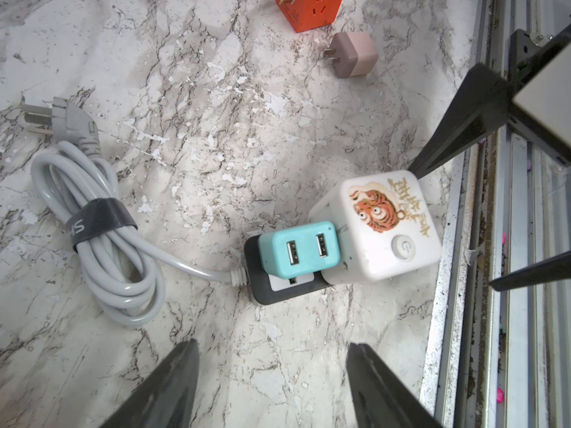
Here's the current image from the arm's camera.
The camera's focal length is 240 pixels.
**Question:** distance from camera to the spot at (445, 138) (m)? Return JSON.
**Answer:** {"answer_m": 0.168}

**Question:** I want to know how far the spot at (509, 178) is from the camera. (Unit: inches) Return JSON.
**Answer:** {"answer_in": 11.9}

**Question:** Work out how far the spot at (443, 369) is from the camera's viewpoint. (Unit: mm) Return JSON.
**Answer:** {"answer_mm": 216}

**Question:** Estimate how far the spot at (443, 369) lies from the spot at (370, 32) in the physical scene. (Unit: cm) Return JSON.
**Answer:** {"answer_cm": 38.5}

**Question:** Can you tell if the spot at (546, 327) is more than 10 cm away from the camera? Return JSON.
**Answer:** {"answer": true}

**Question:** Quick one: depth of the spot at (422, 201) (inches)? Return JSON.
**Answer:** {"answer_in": 5.9}

